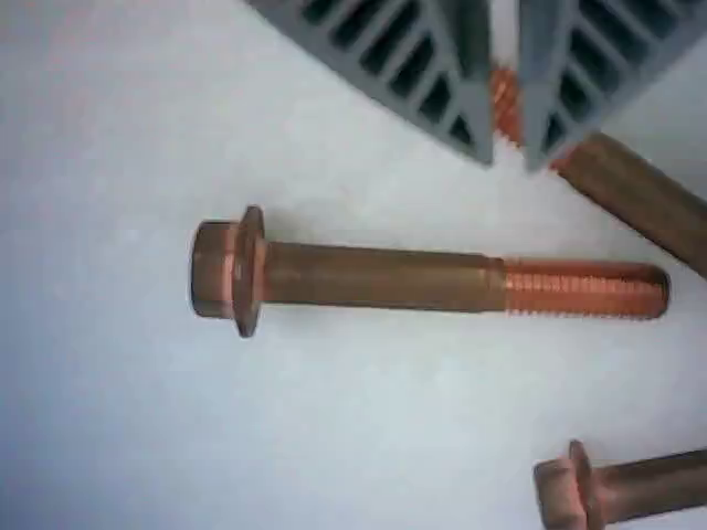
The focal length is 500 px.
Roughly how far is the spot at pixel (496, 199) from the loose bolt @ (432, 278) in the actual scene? about 0.060 meters
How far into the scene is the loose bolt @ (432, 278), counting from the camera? about 0.171 meters
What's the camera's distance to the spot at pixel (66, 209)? about 0.199 meters
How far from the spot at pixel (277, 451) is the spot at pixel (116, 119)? about 0.150 meters
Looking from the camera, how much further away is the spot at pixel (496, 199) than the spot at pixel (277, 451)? about 0.034 meters
